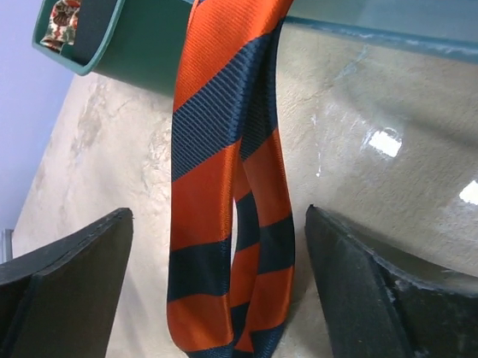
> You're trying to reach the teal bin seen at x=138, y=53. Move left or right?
Left.
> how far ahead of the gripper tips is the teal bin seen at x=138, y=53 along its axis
76 millimeters.
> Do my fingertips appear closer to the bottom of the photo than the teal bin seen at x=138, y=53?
Yes.
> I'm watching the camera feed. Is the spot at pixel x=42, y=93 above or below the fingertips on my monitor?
Above.
